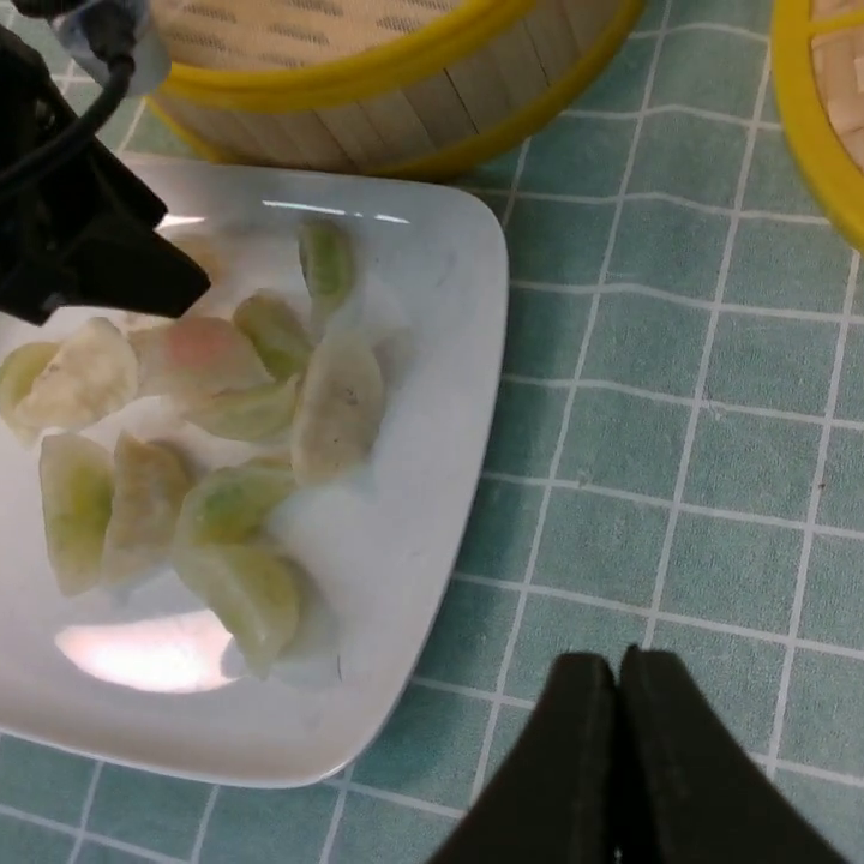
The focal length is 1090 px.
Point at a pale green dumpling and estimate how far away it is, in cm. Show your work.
Location: (72, 457)
Endpoints: (74, 433), (82, 592)
Size in pixels = sqrt((82 - 74)^2 + (592 - 433)^2) = 159 px
Real size: about 6.6 cm
Depth = focal length * real size / size in pixels = 1090 * 6.6 / 159 = 45.2 cm
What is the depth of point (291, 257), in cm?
45.9
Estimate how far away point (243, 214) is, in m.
0.468
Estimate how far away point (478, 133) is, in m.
0.446
